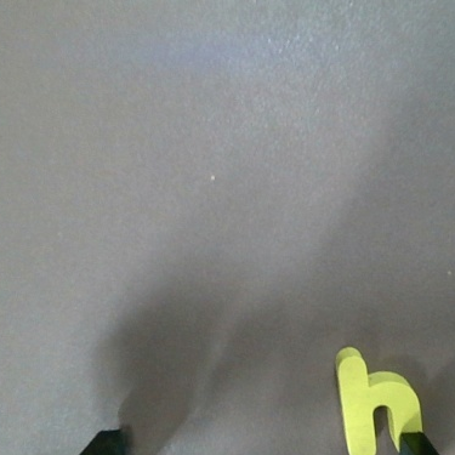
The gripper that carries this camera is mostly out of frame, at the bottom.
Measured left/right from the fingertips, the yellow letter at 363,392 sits 3.1 centimetres right.
